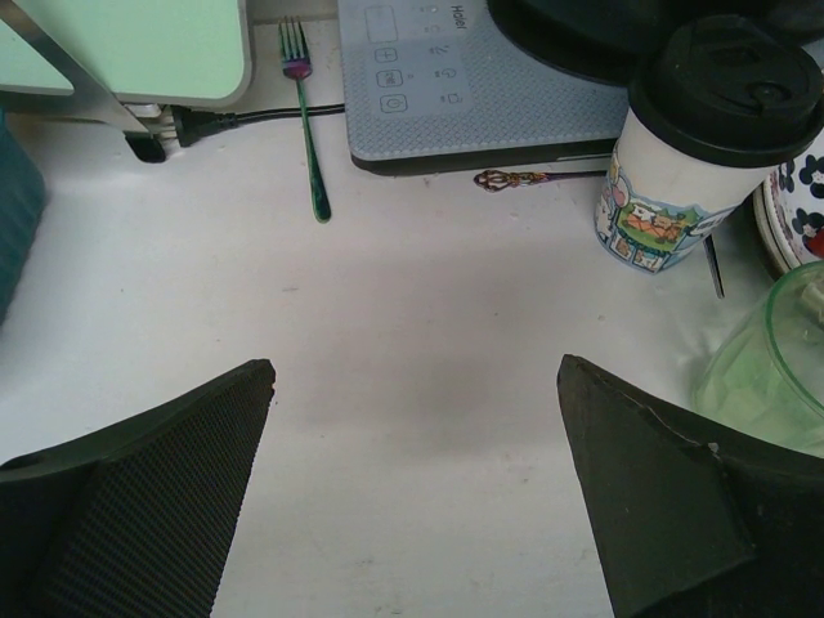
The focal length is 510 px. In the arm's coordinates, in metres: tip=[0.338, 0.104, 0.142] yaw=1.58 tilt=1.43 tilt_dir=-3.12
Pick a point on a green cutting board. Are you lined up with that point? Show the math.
Green cutting board: at (156, 50)
Spot straight below the gripper: (416, 479)
Error right in the picture ≈ -0.163 m
Error up in the picture ≈ 0.247 m
Picture right, in the arm's axes = (cos(yaw), sin(yaw)) = (cos(1.58), sin(1.58)) = (-0.009, 1.000)
Picture up, in the arm's axes = (-sin(yaw), cos(yaw)) = (-1.000, -0.009)
Move = error right * picture right + error up * picture up = -0.163 * (-0.009, 1.000) + 0.247 * (-1.000, -0.009) = (-0.246, -0.165) m
Goal = tip + move = (0.338, 0.104) + (-0.246, -0.165) = (0.092, -0.061) m
Distance to move = sqrt((-0.246)^2 + (-0.165)^2) = 0.296 m
Lined up (within 0.02 m)? 0.296 >= 0.02, so no
